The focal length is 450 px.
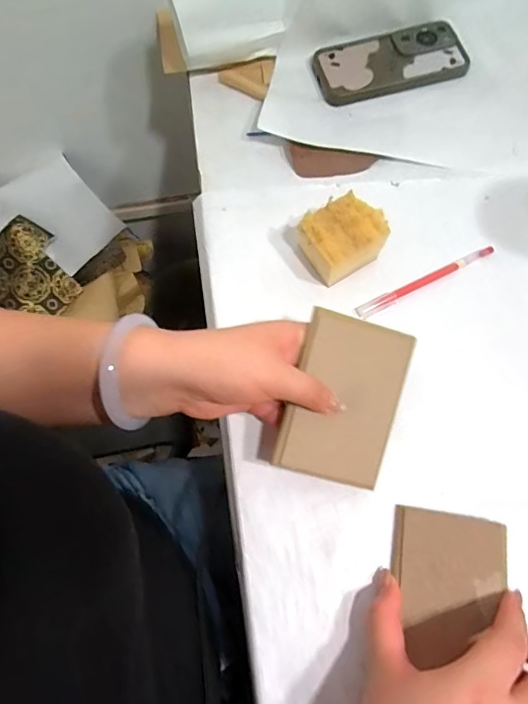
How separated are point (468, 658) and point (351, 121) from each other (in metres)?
0.483

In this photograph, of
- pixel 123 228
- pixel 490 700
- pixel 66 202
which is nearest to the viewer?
pixel 490 700

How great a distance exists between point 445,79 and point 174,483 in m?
0.547

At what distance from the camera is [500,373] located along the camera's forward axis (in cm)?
39.3

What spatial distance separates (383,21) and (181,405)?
495 mm

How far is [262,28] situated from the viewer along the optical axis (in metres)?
0.486

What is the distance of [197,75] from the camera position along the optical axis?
520 millimetres

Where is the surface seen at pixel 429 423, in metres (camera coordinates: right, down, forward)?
(0.140, 0.060, 0.379)

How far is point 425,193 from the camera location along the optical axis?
0.452 meters

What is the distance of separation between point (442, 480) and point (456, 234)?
23.2 cm

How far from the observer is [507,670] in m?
0.264

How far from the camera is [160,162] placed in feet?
2.535

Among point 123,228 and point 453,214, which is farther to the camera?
point 123,228

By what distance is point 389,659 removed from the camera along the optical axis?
0.284 meters

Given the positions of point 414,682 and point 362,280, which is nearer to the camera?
point 414,682

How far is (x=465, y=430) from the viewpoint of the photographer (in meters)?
0.378

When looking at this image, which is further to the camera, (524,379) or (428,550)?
(524,379)

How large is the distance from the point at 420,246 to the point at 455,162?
0.109 metres

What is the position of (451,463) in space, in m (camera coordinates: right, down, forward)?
(0.153, 0.091, 0.367)

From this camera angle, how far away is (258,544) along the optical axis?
35.2 centimetres

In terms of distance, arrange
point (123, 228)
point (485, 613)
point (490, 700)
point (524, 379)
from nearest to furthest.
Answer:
point (490, 700) → point (485, 613) → point (524, 379) → point (123, 228)

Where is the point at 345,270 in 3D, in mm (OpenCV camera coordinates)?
(75, -75, 412)

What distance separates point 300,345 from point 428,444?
0.461 feet
